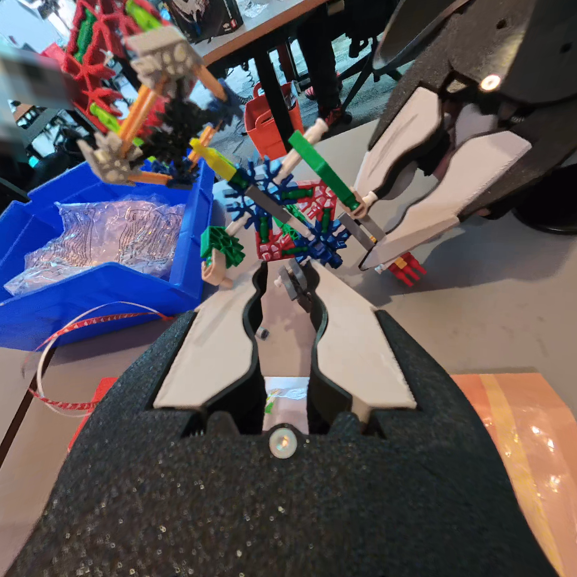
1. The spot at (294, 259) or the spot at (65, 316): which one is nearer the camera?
spot at (294, 259)
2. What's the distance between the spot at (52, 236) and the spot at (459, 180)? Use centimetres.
52.8
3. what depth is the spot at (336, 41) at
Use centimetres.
220.7
